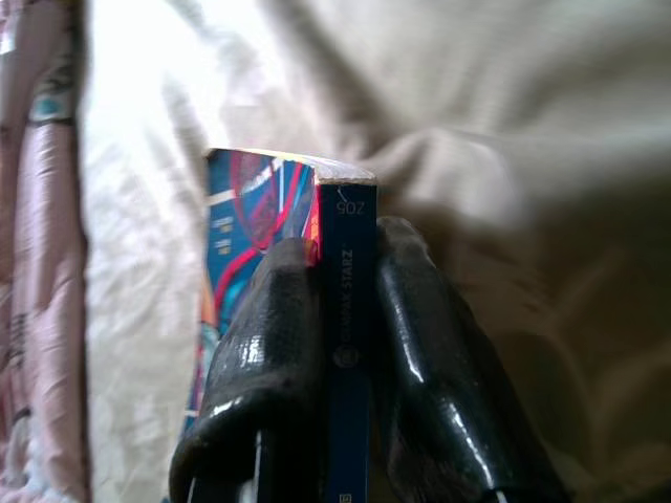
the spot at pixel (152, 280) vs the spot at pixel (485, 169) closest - the spot at pixel (485, 169)
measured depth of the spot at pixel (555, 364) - 4.7 inches
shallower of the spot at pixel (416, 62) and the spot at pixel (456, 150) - the spot at pixel (456, 150)
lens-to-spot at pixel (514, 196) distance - 4.6 inches
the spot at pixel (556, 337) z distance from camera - 4.6 inches
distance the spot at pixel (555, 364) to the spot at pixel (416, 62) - 4.5 inches
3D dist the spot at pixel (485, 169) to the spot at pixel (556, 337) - 2.1 inches
